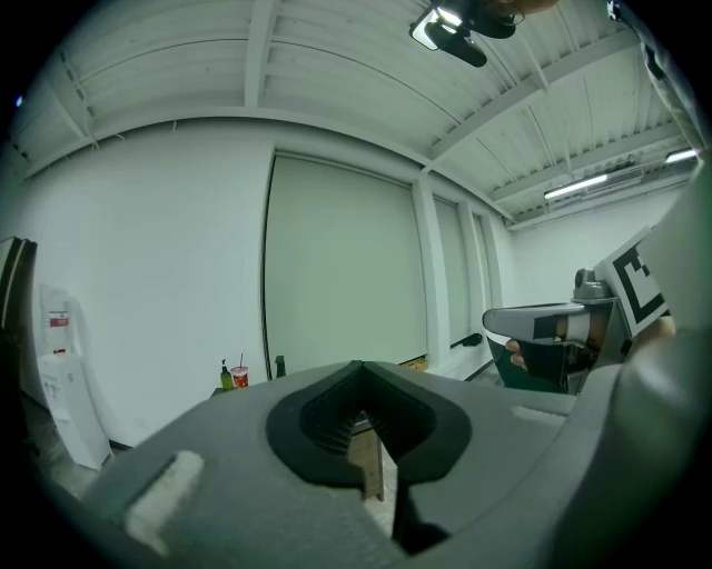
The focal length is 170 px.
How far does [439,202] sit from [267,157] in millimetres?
2098

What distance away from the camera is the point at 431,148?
1.52m

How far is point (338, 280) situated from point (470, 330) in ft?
6.46

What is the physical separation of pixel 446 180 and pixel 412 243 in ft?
3.86

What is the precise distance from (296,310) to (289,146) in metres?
1.39

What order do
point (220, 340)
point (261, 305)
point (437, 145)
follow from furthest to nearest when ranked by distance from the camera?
point (437, 145), point (261, 305), point (220, 340)

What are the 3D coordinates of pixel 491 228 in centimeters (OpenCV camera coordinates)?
(236.0, -90.0, 239.9)

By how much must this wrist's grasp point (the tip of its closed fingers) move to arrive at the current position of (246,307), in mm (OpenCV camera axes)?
(-658, 111, 774)

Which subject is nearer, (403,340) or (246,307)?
(246,307)

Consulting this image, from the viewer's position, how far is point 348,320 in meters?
1.32

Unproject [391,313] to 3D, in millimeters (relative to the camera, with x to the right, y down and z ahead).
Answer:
(319, 315, 1496)

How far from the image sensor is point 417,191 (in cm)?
173.7

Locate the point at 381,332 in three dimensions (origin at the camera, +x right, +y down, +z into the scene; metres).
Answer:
(0.219, 0.471, 1.431)

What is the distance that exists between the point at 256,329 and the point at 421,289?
1509mm

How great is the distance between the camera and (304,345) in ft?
3.80

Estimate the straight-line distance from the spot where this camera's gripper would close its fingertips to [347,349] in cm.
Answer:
129.1

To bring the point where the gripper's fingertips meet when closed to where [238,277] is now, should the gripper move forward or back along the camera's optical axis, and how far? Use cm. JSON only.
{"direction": "forward", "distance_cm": 77.2}

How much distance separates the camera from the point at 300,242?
1.23 meters

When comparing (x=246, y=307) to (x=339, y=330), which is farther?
(x=339, y=330)

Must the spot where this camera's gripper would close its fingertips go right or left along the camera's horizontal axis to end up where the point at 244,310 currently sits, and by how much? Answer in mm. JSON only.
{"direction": "left", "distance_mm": 669}

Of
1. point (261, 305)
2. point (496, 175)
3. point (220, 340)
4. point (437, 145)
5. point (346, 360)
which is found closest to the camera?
point (220, 340)

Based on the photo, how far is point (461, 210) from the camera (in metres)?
2.17

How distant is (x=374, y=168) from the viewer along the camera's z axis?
1.55m

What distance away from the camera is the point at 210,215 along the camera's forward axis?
0.83 m

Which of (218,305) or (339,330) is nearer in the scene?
(218,305)

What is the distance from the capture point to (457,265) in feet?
6.61

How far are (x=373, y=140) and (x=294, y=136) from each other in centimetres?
71.0
